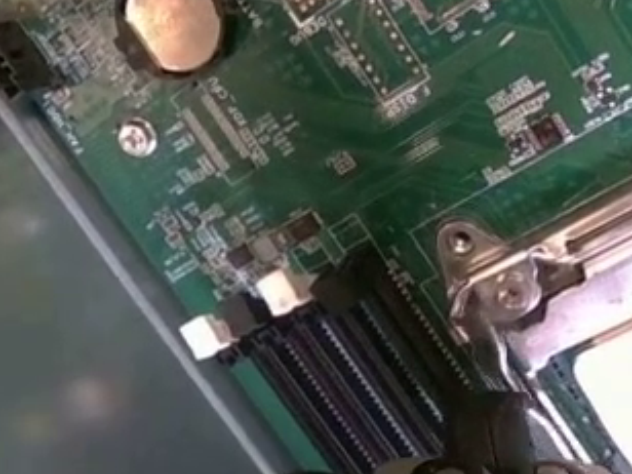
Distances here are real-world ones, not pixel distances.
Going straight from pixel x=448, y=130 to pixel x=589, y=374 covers 0.054 m.
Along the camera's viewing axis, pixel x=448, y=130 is 0.150 m out.
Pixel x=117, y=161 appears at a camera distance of 0.175 m.
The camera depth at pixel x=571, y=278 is 0.148 m.
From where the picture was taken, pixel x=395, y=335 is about 0.167 m away.
